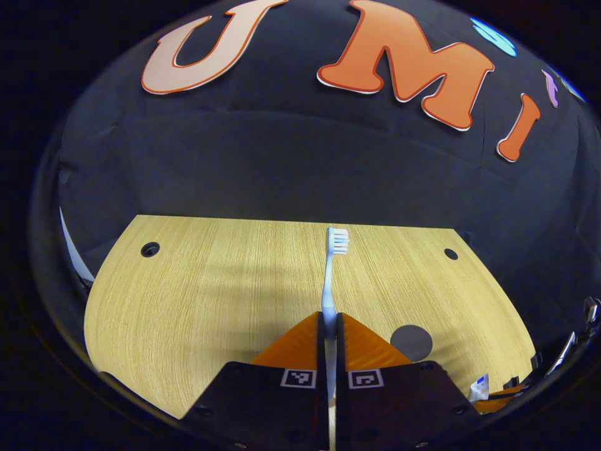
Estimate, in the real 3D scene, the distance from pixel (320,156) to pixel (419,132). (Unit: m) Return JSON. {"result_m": 0.25}
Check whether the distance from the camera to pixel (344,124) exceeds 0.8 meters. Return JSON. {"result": false}
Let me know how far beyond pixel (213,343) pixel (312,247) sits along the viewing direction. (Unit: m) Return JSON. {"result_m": 0.23}
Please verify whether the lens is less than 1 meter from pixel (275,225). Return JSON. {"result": true}
